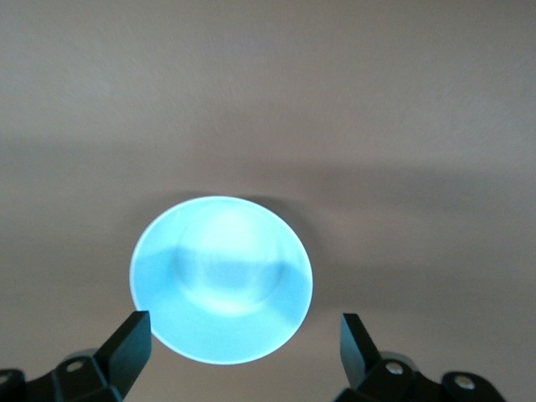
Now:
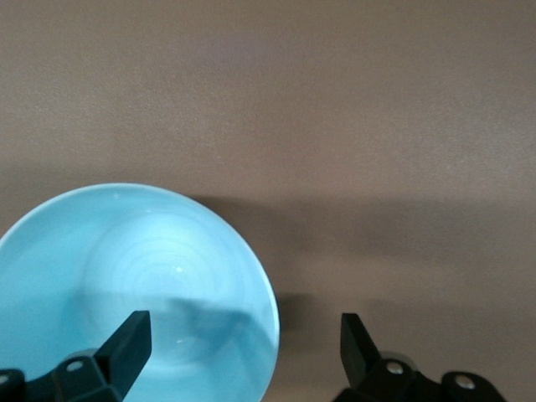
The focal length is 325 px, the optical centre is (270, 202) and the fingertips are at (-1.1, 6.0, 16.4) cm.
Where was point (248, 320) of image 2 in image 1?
[291, 269]
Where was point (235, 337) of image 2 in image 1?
[281, 280]
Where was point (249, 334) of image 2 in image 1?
[292, 278]
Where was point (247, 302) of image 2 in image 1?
[289, 257]
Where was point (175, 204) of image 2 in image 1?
[237, 204]
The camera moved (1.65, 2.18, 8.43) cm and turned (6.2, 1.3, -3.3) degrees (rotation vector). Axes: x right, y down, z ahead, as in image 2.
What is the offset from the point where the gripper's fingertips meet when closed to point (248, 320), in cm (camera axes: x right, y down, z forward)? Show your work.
Same point in image 1: (291, 269)
Lens distortion: small
With the camera's turn undone = (291, 269) rotated by (-6.2, -1.3, 3.3) degrees = (279, 307)
Disparity in x = 279 - 248 = 31 px
Pixels from centre = 279 - 270 = 9 px
Depth = (focal length * move right - pixels from centre * move ahead) / disparity = (325 * 1.65 - 9 * 8.43) / 31 = (536.25 - 75.87) / 31 = 460.38 / 31 = 14.9 cm
Right of the camera = (x - centre x) * depth / focal length = (248 - 270) * 14.9 / 325 = -1.0 cm
Down from the camera = (y - centre y) * depth / focal length = (320 - 202) * 14.9 / 325 = 5.4 cm
From the fingertips = (right, down, depth) - fingertips = (-1.0, 5.4, 14.9) - (-1.1, 6.0, 16.4) = (0.1, -0.6, -1.5) cm
Is that point where the fingertips would close? yes
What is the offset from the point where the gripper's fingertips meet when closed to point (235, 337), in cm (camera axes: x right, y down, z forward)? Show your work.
Same point in image 1: (281, 280)
Lens distortion: small
With the camera's turn undone = (281, 280) rotated by (-6.2, -1.3, 3.3) degrees = (268, 319)
Disparity in x = 268 - 235 = 33 px
Pixels from centre = 268 - 270 = -2 px
Depth = (focal length * move right - pixels from centre * move ahead) / disparity = (325 * 1.65 - (-2) * 8.43) / 33 = (536.25 - (-16.86)) / 33 = 553.11 / 33 = 16.8 cm
Right of the camera = (x - centre x) * depth / focal length = (235 - 270) * 16.8 / 325 = -1.8 cm
Down from the camera = (y - centre y) * depth / focal length = (337 - 202) * 16.8 / 325 = 7.0 cm
From the fingertips = (right, down, depth) - fingertips = (-1.8, 7.0, 16.8) - (-1.1, 6.0, 16.4) = (-0.7, 1.0, 0.4) cm
Is that point where the fingertips would close? maybe
